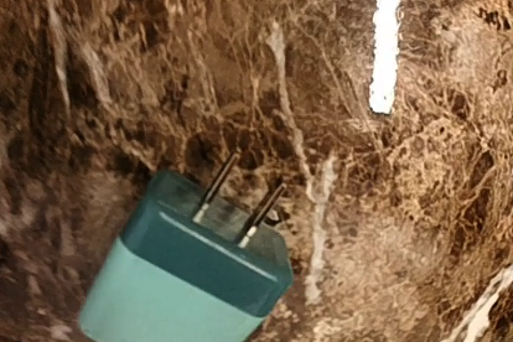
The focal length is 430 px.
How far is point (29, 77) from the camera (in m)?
0.105
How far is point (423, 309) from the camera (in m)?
0.127
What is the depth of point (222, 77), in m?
0.103
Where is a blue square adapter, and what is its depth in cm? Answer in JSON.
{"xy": [196, 271], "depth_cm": 9.5}
